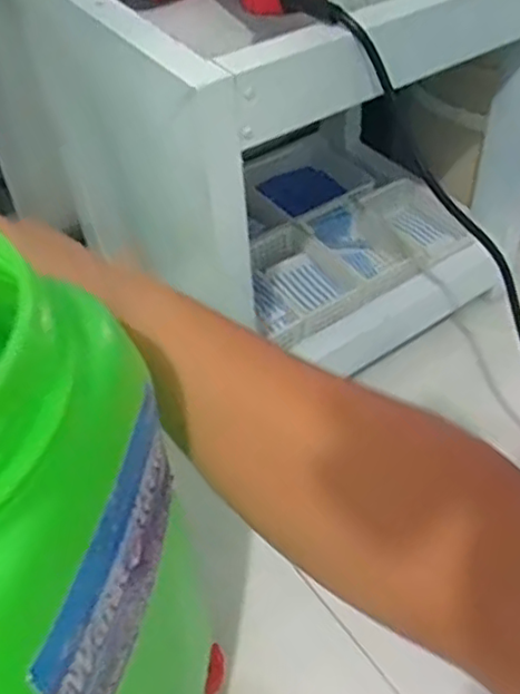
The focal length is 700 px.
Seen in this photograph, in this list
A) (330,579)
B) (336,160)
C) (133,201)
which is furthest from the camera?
(336,160)

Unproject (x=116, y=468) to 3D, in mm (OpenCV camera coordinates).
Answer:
(-47, 39, 230)

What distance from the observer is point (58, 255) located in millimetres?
311

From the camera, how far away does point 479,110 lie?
26.37 inches

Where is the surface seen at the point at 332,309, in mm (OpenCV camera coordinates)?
(72, -38, 690)

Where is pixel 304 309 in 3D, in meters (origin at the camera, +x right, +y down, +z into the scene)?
(0.044, -0.038, 0.692)

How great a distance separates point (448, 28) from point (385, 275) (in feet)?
0.80

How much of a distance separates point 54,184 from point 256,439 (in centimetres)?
51.8

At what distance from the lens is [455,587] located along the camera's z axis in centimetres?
29.7

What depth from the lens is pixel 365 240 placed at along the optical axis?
2.395 feet

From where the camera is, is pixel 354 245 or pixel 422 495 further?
pixel 354 245

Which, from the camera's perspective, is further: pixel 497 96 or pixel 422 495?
pixel 497 96

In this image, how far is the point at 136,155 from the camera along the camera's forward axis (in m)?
0.52

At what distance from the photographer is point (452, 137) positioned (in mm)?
720

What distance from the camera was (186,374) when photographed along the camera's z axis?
32.0cm

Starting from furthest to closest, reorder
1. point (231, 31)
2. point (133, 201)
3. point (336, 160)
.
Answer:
point (336, 160)
point (133, 201)
point (231, 31)

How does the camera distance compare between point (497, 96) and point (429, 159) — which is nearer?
point (497, 96)

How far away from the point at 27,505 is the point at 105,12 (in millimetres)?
385

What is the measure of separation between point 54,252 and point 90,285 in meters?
0.02

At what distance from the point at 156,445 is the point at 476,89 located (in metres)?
0.54

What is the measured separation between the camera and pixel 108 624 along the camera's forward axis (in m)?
0.23

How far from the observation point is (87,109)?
0.56 m

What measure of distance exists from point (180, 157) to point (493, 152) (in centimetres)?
37.7
